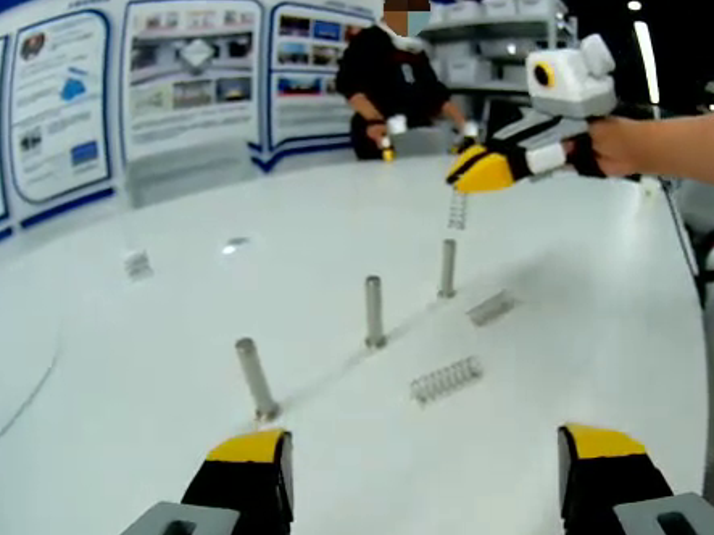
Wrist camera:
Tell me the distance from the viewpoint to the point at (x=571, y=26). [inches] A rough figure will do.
69 inches
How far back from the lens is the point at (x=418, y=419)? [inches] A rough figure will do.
8 inches
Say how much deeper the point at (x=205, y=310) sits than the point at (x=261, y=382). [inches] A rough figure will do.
5 inches
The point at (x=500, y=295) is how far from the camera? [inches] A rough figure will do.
12 inches
